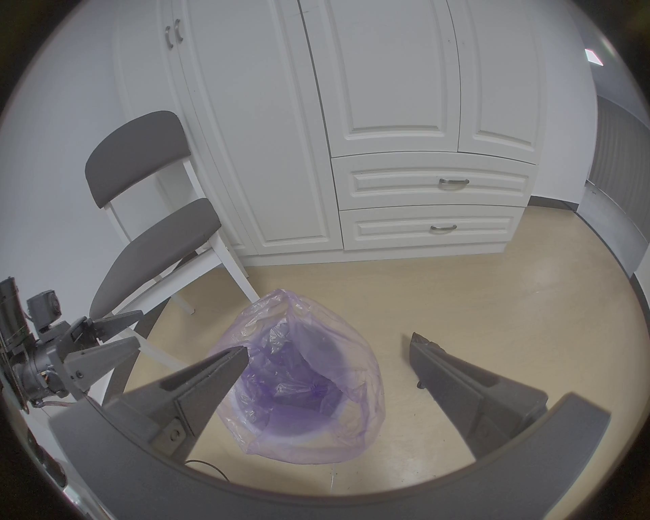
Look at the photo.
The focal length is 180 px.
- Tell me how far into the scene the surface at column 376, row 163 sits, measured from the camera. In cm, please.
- Seen from the camera, the surface at column 376, row 163 lies at a depth of 47.2 cm.
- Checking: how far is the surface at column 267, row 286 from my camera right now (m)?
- The estimated depth of the surface at column 267, row 286 from the camera is 0.768 m.
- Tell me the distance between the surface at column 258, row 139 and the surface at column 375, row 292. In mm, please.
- The segment joining the surface at column 258, row 139 and the surface at column 375, row 292 has a length of 657 mm.
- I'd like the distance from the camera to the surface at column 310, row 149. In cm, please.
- Seen from the camera, the surface at column 310, row 149 lies at a depth of 46.8 cm.
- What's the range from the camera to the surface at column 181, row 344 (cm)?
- The surface at column 181, row 344 is at a depth of 59.1 cm.
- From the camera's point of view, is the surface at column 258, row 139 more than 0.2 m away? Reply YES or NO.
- YES
